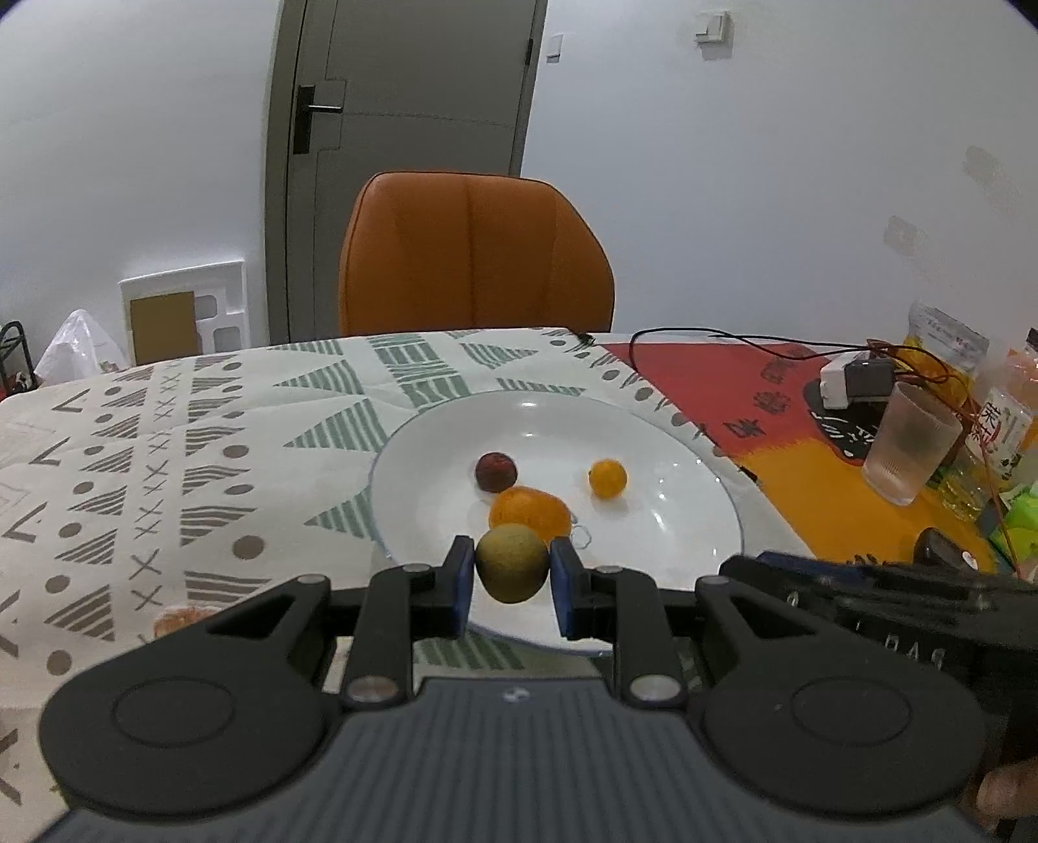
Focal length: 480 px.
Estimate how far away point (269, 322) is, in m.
1.505
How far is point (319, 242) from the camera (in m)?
1.441
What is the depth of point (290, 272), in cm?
144.9
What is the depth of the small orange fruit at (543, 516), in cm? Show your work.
Actual size ≈ 4.2 cm
Edge pixels: (493, 502), (570, 525)
Size in the image = sqrt((570 - 493)^2 + (525 - 502)^2) = 80 px
Distance from the camera = focal length * actual size / size in the image = 480 * 4.2 / 80 = 25.2 cm
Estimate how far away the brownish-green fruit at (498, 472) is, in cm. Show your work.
Actual size ≈ 2.6 cm
Edge pixels: (474, 472), (517, 472)
Size in the image = 517 - 474 = 43 px
Distance from the camera = focal length * actual size / size in the image = 480 * 2.6 / 43 = 29.0 cm
